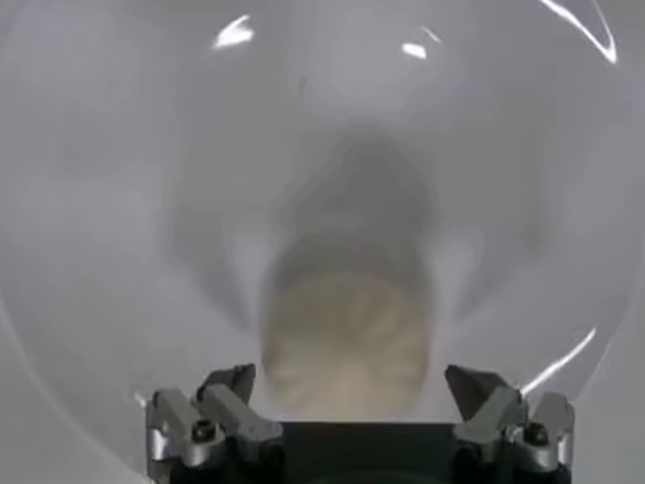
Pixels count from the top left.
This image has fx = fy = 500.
> Tell me the distance from the viewpoint to point (559, 78). Give it in inches.
10.2 inches
> please estimate depth for point (120, 158)
Give it in inches.
9.7 inches
> how far away is point (471, 35) from the camera in this shot
Give it in inches.
10.2 inches
> What's the camera's distance to point (134, 481), in inches?
9.7 inches
> Depth of point (276, 389) from the viewer, in inches?
9.9 inches
> What is the distance between the camera and point (532, 244), in inches?
10.4 inches
> Say the depth of point (173, 121). Give it in inches.
9.9 inches
